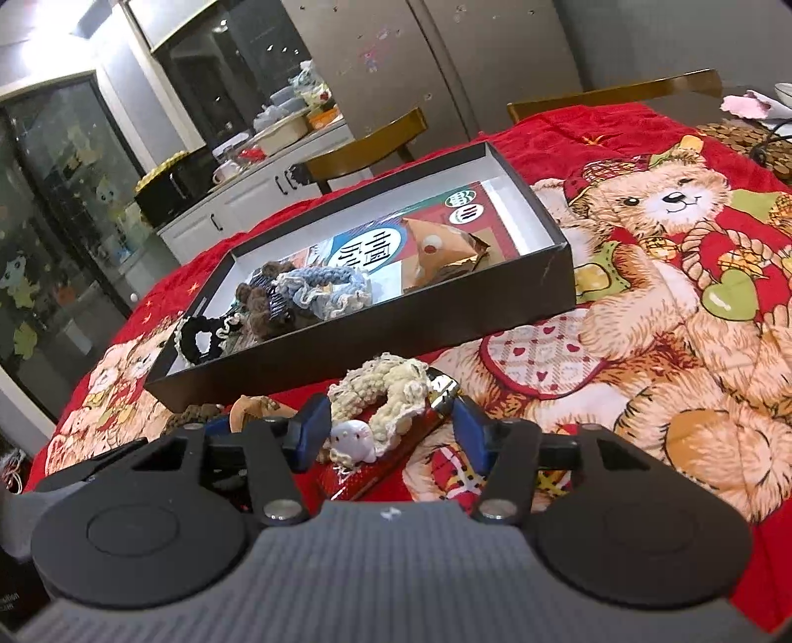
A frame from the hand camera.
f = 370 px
Query: To grasp the small white charm at (350,438), what opening width is needed? I need it in metres.
Result: 0.018
Query: The cream crochet scrunchie is how far from the camera? I need it in metres.
Result: 0.159
Query: I'd like the distance from the camera to the small white charm at (350,438). I need it in metres.
Result: 0.138
